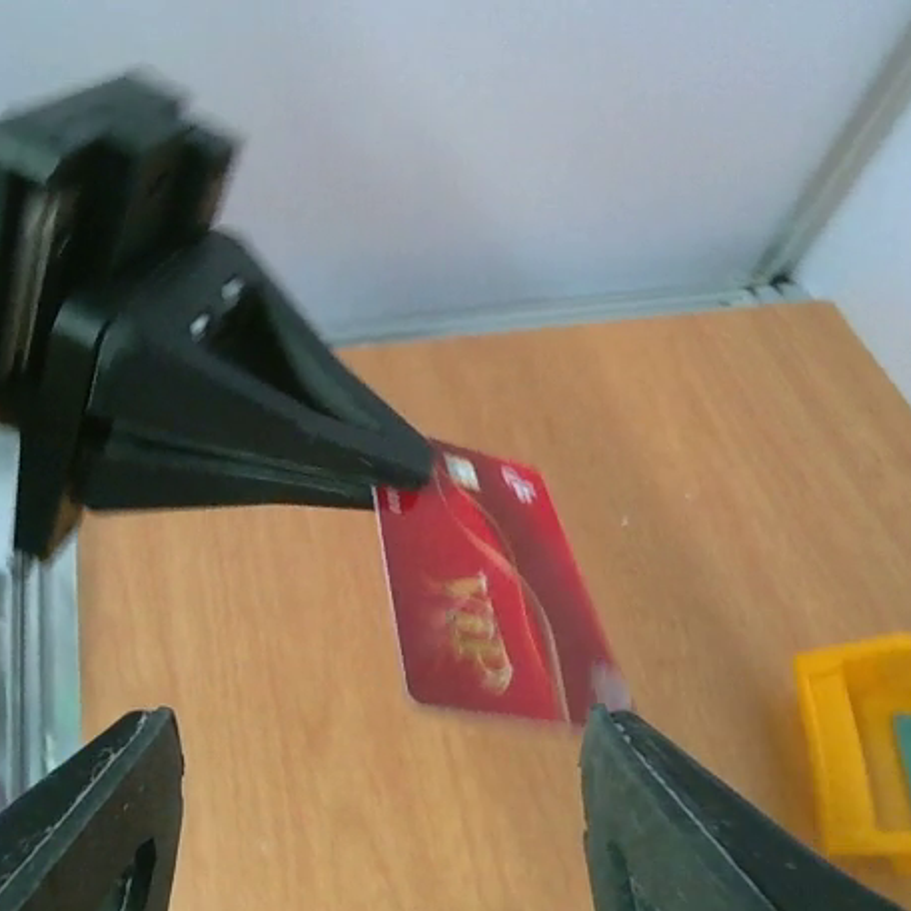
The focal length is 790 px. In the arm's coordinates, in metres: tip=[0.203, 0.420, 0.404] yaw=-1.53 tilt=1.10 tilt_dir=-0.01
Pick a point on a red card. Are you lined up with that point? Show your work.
Red card: pixel (498, 630)
Spot straight below the gripper: below the picture
Gap right in the picture ≈ 0.028 m
Gap up in the picture ≈ 0.039 m
Picture right, in the arm's axes = (cos(yaw), sin(yaw)) = (cos(-1.53), sin(-1.53)) = (0.041, -0.999)
Picture up, in the arm's axes = (-sin(yaw), cos(yaw)) = (0.999, 0.041)
Move = gap right × picture right + gap up × picture up = 0.028 × (0.041, -0.999) + 0.039 × (0.999, 0.041) = (0.040, -0.026) m
New position = tip + move = (0.203, 0.420) + (0.040, -0.026) = (0.243, 0.394) m
Length of the move = √(0.040² + (-0.026)²) = 0.048 m
Lined up (within 0.02 m)? 0.048 ≥ 0.02, so no
